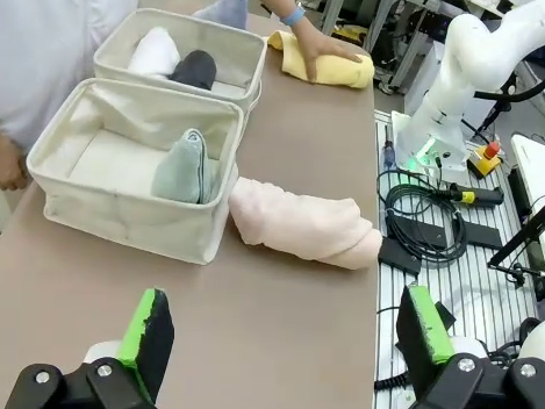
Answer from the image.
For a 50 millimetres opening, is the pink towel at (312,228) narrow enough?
No
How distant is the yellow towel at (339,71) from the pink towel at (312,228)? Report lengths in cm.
Around 50.0 centimetres
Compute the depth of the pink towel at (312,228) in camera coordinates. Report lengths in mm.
Around 600 millimetres
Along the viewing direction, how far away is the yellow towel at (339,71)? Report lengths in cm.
Around 96.3 centimetres
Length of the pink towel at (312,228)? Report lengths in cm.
Around 23.4 centimetres
